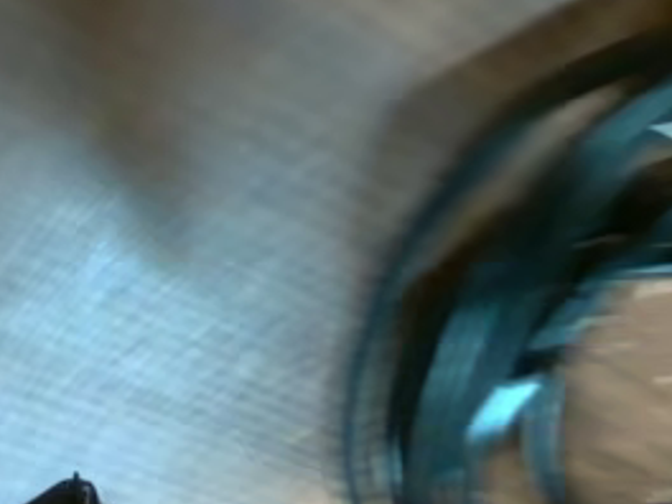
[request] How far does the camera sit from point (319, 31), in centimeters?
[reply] Depth: 10.3 cm.
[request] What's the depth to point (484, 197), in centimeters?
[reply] About 11.6 cm.
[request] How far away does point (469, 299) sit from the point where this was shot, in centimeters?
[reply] Its depth is about 12.2 cm.
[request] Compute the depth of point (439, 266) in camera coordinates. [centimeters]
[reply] That's 12.2 cm.
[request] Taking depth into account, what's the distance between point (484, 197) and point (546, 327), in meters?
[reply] 0.022 m or so.
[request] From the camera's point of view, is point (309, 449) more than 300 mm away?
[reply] No.
